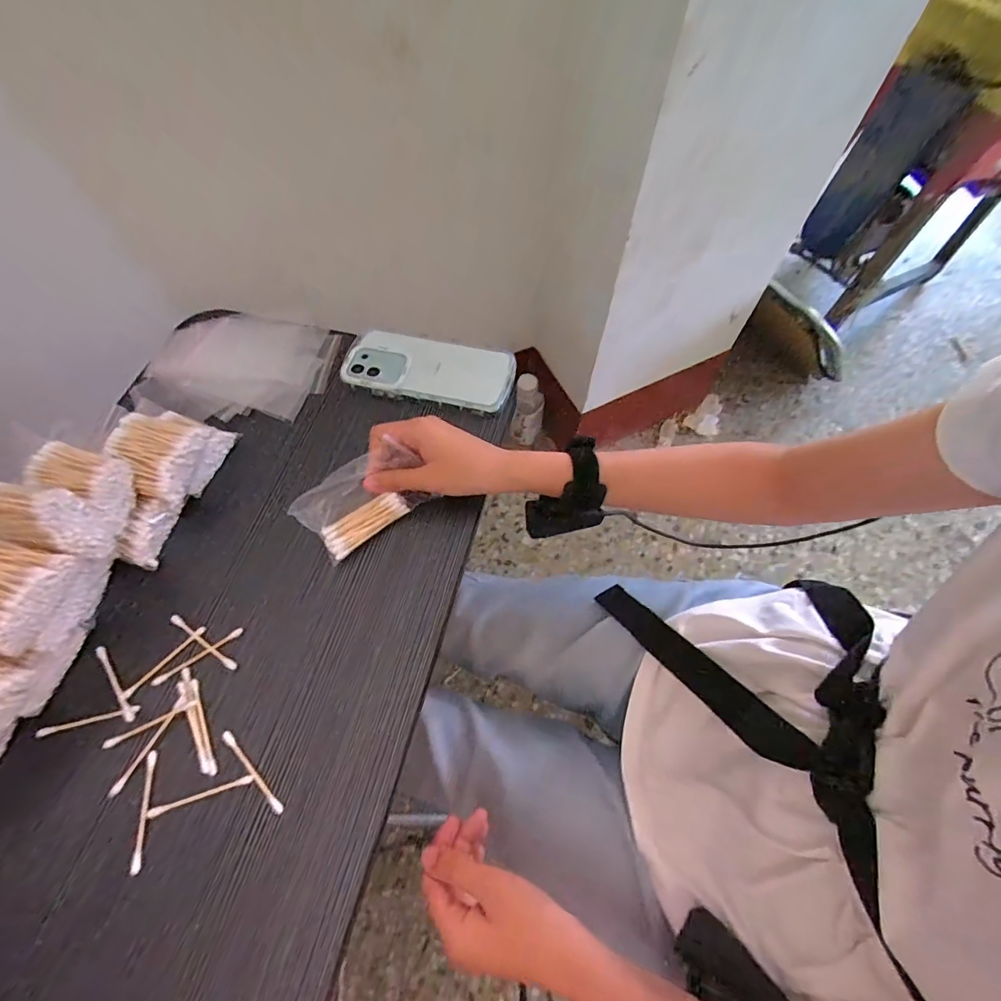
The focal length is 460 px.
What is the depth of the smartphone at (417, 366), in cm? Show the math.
Edge pixels: (345, 357), (512, 385)
Real span across the view ≈ 17.1 cm
Span in pixels = √((512 − 345)² + (385 − 357)²) = 169 px
Distance = focal length × real span ÷ span in pixels = 460 × 17.1 ÷ 169 = 46.5 cm
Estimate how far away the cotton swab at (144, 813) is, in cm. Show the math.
Edge pixels: (155, 750), (136, 875)
Real span across the view ≈ 8.6 cm
Span in pixels = √((155 − 136)² + (875 − 750)²) = 126 px
Distance = focal length × real span ÷ span in pixels = 460 × 8.6 ÷ 126 = 31.4 cm
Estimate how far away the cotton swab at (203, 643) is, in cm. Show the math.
Edge pixels: (169, 619), (241, 635)
Real span across the view ≈ 5.7 cm
Span in pixels = √((241 − 169)² + (635 − 619)²) = 74 px
Distance = focal length × real span ÷ span in pixels = 460 × 5.7 ÷ 74 = 35.4 cm
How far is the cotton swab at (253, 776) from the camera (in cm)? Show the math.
Edge pixels: (223, 732), (281, 814)
Real span across the view ≈ 7.0 cm
Span in pixels = √((281 − 223)² + (814 − 732)²) = 100 px
Distance = focal length × real span ÷ span in pixels = 460 × 7.0 ÷ 100 = 32.2 cm
